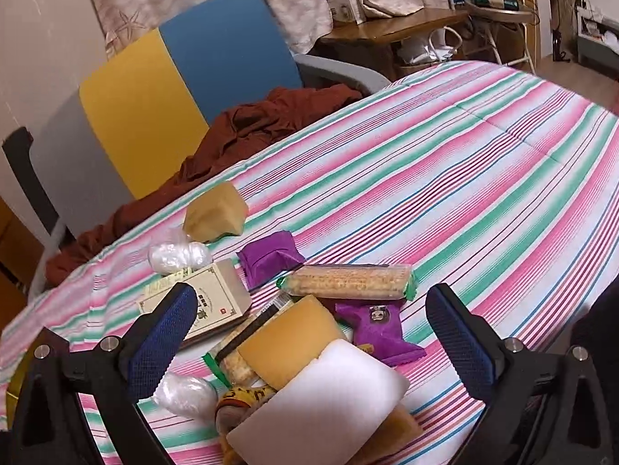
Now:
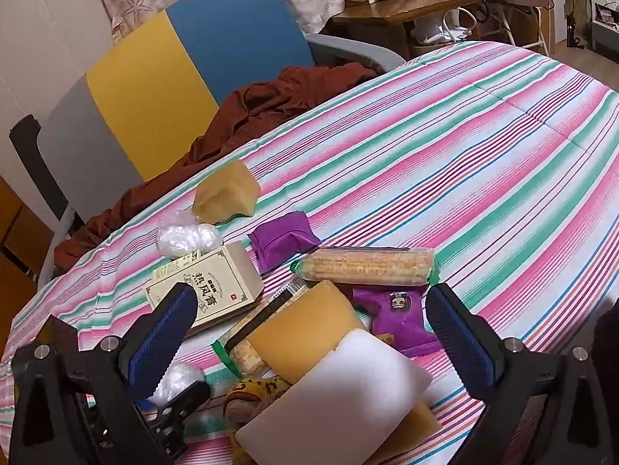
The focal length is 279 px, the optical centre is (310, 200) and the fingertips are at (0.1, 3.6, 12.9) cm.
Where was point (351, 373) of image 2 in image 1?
[332, 380]
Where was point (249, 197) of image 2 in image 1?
[238, 216]
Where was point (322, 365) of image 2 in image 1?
[306, 372]
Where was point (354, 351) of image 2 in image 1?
[335, 360]
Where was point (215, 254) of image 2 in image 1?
[205, 271]
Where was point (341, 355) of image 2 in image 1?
[324, 363]
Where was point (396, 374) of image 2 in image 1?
[375, 381]
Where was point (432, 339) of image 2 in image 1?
[410, 349]
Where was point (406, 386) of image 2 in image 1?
[386, 393]
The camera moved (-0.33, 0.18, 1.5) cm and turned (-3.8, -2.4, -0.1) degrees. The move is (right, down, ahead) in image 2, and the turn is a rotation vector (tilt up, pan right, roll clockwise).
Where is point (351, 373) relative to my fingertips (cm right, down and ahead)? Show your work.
In image 1: (332, 380)
Lens distortion: too large to triangulate
Depth ≈ 12.9 cm
Right of the camera ≈ 2.2 cm
Down from the camera ≈ 9.3 cm
From the fingertips = (right, down, depth) - fingertips = (2.2, 9.3, 12.9) - (0.1, 3.6, 12.9) = (2.1, 5.7, 0.0) cm
If I closed now, would that point be between the fingertips? no
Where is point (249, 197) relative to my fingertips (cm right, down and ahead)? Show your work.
In image 1: (238, 216)
Lens distortion: small
Corrected for the turn = (238, 216) rotated by (3.8, 2.4, 0.1) degrees = (250, 197)
Shift in x = 250 - 249 = 1 px, too small to triangulate
Depth ≈ 33.7 cm
Right of the camera = (x - centre x) × depth / focal length = (249 - 310) × 33.7 / 279 = -7.4 cm
Down from the camera = (y - centre y) × depth / focal length = (197 - 200) × 33.7 / 279 = -0.4 cm
From the fingertips = (right, down, depth) - fingertips = (-7.4, -0.4, 33.7) - (0.1, 3.6, 12.9) = (-7.5, -4.0, 20.8) cm
If I closed now, would that point be between the fingertips? no
